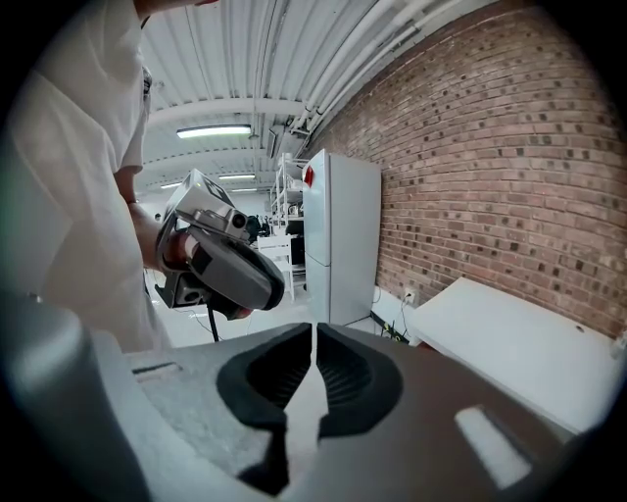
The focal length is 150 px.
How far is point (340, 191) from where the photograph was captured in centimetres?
105.2

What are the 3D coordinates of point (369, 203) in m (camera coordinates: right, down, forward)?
(0.470, -0.397, 1.175)

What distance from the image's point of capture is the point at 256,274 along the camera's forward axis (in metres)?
0.100

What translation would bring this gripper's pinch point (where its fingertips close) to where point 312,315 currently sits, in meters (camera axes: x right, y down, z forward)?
(-0.016, 0.673, 1.472)

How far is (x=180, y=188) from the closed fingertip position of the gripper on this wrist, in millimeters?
196

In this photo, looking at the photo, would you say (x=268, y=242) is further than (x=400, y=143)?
Yes

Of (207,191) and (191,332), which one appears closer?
(207,191)

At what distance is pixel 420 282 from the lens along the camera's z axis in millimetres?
974

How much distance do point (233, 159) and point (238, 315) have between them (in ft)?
17.445

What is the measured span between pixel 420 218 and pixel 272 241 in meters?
1.413

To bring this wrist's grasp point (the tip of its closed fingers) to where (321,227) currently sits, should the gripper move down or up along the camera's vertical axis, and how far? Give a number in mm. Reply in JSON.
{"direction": "up", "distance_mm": 226}

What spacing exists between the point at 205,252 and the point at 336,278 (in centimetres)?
116.7

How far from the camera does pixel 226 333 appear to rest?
124.3cm

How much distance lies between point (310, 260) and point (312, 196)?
61.3cm

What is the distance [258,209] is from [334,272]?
16.326 ft

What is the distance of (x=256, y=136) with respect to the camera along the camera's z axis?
2199mm

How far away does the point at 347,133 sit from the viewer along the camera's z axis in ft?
5.212

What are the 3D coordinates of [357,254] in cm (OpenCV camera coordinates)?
(36.7, 3.4, 123.6)

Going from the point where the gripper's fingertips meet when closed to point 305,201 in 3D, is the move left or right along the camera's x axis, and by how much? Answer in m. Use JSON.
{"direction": "left", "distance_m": 0.080}

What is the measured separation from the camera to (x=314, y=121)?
1825 millimetres

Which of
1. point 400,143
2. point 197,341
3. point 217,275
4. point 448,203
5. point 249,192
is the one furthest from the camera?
point 249,192

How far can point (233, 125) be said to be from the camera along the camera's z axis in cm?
181.2

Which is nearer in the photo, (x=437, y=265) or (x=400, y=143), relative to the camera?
(x=437, y=265)

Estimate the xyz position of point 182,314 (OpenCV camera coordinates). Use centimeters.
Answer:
(-167.6, 81.4, 143.3)

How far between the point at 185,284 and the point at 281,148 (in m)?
3.738

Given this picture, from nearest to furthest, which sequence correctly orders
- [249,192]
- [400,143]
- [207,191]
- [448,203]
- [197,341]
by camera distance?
[207,191]
[448,203]
[400,143]
[197,341]
[249,192]

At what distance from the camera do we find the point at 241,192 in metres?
4.904
